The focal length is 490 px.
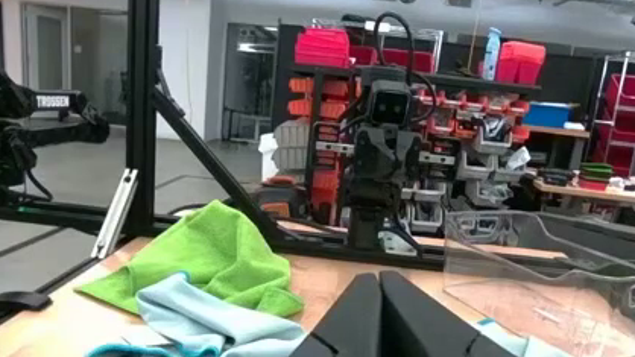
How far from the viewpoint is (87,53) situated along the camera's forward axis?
5180 mm

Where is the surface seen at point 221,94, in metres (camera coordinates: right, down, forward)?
(-1.024, -0.882, 5.330)

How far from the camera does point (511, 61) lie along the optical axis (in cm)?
236.2

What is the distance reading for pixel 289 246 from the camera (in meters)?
0.763

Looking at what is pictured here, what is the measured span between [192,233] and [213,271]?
0.064 metres

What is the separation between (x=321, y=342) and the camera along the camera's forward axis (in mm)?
70

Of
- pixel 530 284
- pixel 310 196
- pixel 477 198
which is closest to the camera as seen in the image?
pixel 530 284

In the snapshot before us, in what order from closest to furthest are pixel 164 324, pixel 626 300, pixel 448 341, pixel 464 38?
pixel 448 341, pixel 164 324, pixel 626 300, pixel 464 38

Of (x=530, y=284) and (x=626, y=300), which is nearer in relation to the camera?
(x=626, y=300)

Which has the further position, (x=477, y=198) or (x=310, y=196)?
(x=310, y=196)

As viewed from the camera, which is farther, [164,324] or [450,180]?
[450,180]

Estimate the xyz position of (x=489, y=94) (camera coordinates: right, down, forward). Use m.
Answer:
(0.836, -0.402, 2.391)

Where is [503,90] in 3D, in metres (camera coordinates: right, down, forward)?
(0.891, -0.419, 2.361)

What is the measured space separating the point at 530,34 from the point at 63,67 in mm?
4832

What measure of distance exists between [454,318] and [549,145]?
452.5cm

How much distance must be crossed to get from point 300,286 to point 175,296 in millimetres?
218

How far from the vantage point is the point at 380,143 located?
58.0cm

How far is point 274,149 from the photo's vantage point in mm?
3066

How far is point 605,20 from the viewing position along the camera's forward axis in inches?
197.25

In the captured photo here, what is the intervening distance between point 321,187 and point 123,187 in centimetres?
206.6

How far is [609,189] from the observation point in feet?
7.704

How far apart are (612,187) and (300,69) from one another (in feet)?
5.618

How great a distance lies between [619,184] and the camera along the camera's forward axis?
7.981ft
